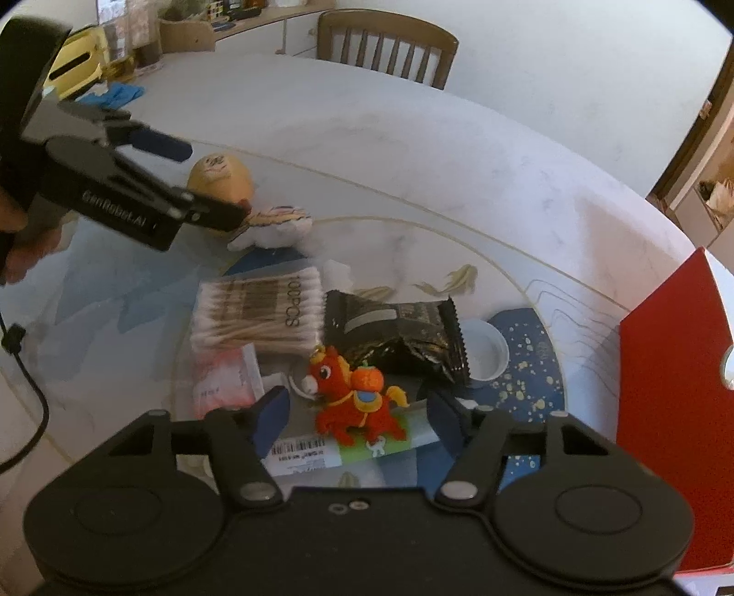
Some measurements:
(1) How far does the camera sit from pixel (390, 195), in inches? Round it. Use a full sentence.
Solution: From the viewpoint of this photo, pixel (390, 195) is 11 inches away.
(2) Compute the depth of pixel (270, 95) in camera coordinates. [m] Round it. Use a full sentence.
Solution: The distance between the lens and pixel (270, 95) is 0.36 metres.
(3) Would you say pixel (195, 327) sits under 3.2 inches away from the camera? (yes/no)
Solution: no
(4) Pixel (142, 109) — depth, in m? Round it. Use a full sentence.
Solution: From the lens, pixel (142, 109) is about 0.34 metres away.
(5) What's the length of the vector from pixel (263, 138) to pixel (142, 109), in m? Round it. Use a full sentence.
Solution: The distance separating pixel (263, 138) and pixel (142, 109) is roughly 0.23 metres.
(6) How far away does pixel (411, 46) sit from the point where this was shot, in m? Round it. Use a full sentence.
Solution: Pixel (411, 46) is at a depth of 0.81 metres.
